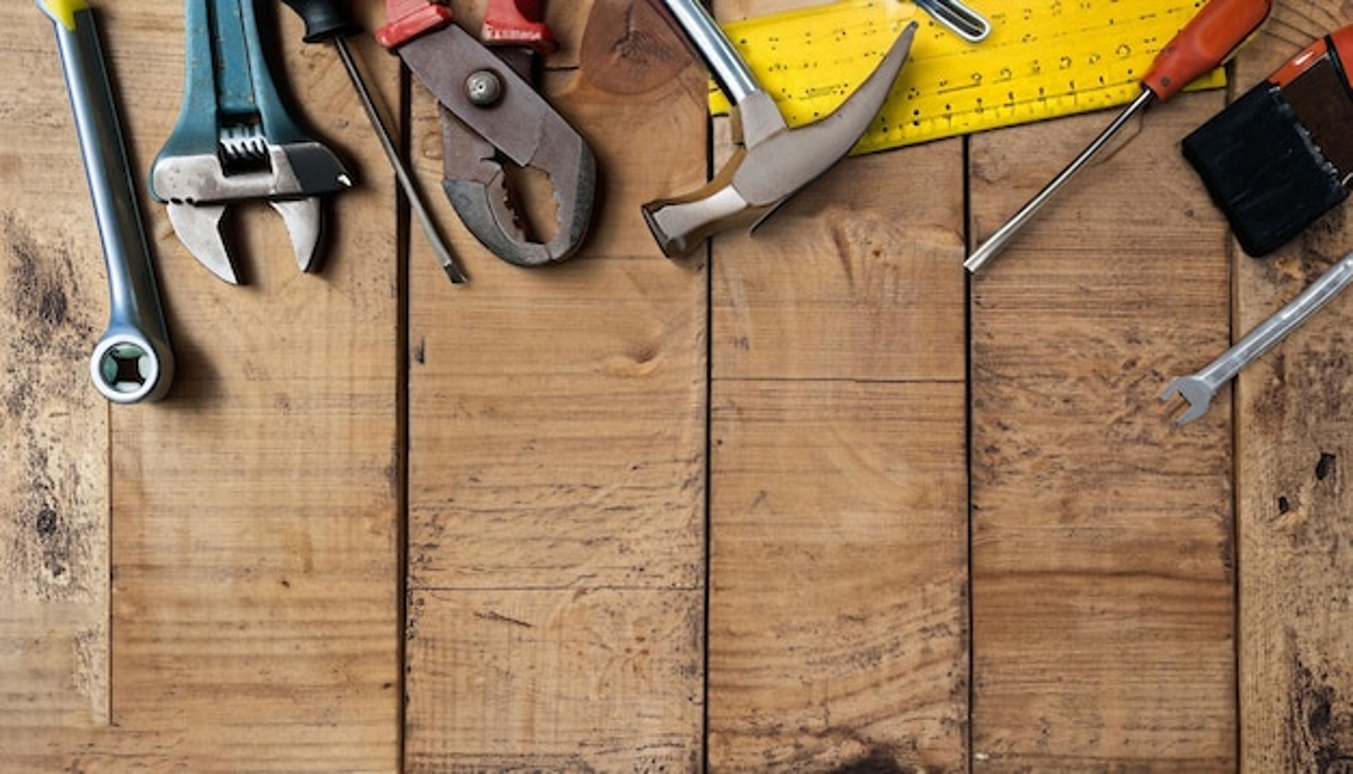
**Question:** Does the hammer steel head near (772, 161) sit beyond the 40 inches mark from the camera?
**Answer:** No

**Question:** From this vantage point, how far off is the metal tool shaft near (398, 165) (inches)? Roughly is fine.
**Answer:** 34

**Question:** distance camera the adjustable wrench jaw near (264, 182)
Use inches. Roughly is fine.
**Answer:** 33

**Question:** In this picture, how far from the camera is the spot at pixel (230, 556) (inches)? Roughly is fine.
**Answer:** 34

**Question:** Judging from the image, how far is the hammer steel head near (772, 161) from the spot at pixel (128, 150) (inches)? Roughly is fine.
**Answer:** 11

